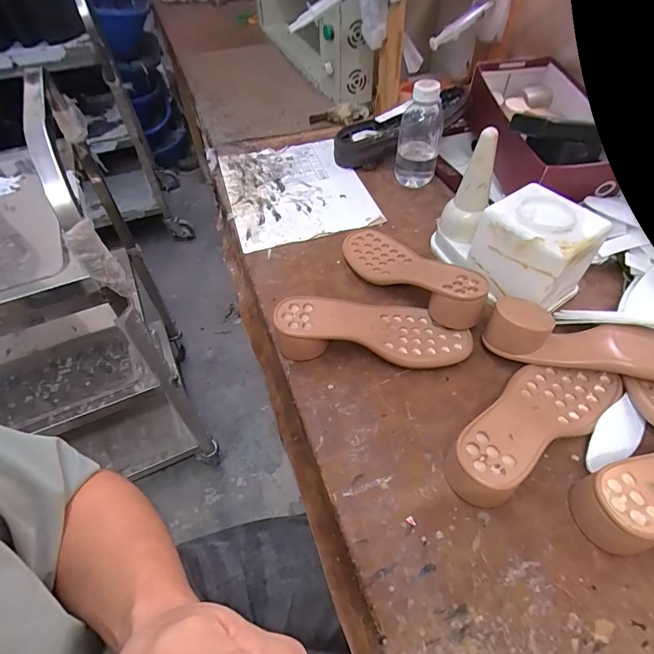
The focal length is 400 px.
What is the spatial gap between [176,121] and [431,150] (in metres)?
1.697

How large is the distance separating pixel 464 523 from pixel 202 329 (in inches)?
47.08

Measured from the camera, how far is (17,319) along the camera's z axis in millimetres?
554

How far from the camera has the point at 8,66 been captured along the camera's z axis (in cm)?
118.2

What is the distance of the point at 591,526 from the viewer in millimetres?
346

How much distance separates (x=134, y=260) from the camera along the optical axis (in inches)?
40.30

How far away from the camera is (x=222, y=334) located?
1.384 metres

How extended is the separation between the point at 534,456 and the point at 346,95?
0.853 m

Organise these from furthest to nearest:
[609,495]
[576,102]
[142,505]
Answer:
[576,102], [609,495], [142,505]

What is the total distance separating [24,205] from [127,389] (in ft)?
1.157

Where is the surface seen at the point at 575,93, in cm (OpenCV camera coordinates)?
(44.0, -41.3, 70.6)

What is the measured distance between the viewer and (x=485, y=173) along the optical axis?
0.494 meters

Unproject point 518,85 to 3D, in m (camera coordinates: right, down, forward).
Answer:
(0.346, -0.436, 0.719)

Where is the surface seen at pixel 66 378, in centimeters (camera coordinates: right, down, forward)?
(-49.8, 9.9, 76.2)

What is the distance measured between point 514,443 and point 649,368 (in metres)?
0.180

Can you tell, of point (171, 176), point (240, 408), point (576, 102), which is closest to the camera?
point (576, 102)

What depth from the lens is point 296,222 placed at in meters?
0.645

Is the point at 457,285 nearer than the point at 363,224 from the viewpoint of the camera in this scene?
Yes

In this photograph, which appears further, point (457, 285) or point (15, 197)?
point (15, 197)

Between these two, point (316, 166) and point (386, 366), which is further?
point (316, 166)

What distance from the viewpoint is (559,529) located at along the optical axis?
14.04 inches

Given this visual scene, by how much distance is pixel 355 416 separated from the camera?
43.4 cm

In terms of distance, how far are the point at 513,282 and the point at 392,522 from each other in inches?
12.35
